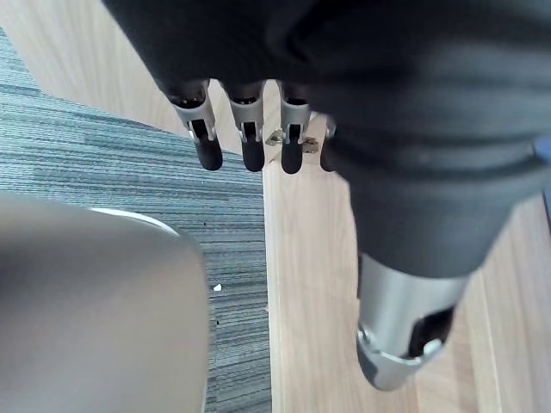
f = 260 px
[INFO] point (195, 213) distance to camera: 0.562 m
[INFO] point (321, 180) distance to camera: 0.626 m
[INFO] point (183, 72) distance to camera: 0.074 m
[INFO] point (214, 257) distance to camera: 0.563 m
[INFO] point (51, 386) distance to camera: 0.067 m
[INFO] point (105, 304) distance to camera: 0.081 m
